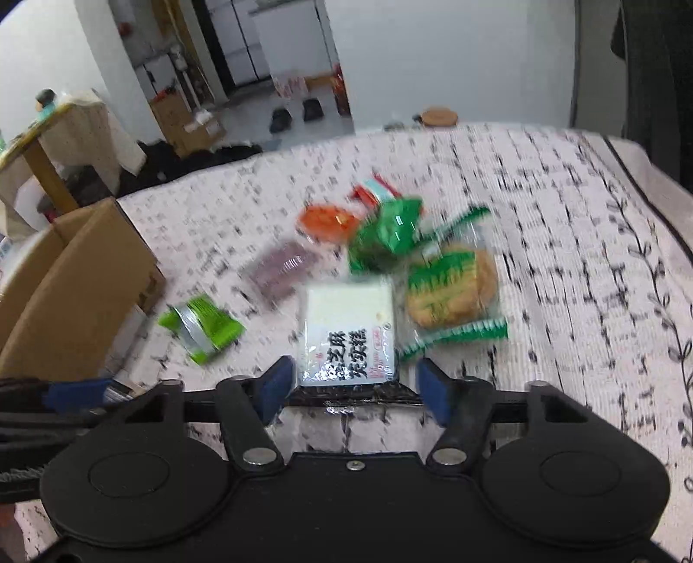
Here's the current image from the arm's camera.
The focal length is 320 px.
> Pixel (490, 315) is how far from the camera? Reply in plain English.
The z-distance from the camera to pixel (490, 315) is 14.7 cm.
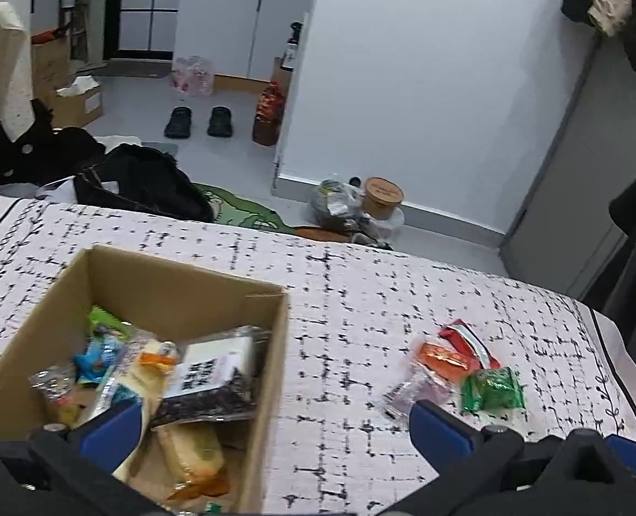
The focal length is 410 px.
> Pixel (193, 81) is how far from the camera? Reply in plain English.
The z-distance from the camera to pixel (193, 81) is 211.1 cm.
